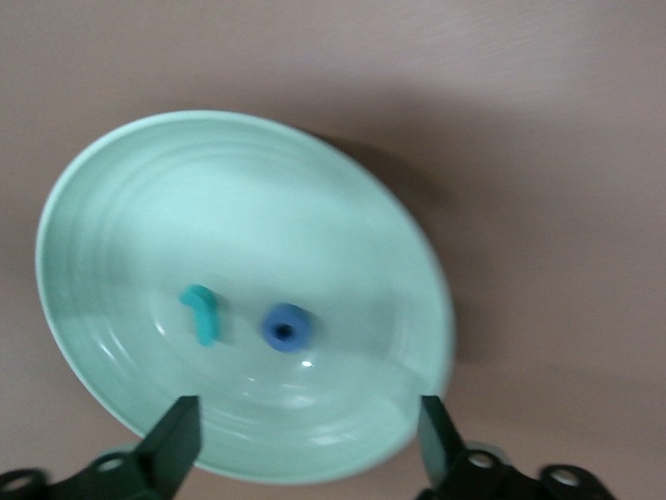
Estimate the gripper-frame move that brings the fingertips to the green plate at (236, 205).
left by 3.6cm, then up by 8.3cm, then forward by 3.0cm

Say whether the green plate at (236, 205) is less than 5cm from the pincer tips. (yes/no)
no

